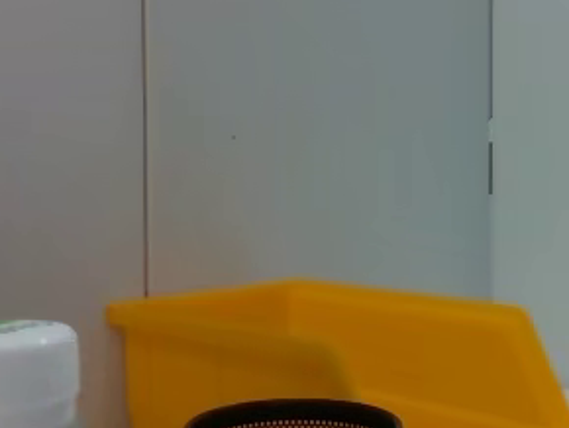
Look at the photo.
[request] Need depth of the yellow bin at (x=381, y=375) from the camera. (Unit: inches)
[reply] about 26.9in
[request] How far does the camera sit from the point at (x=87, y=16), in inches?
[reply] about 25.2in
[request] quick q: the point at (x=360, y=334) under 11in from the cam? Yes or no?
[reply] no
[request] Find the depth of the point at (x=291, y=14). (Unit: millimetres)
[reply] about 779mm
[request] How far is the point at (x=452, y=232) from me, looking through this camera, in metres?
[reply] about 0.959m
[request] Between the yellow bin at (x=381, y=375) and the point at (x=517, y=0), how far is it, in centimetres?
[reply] about 42.4cm
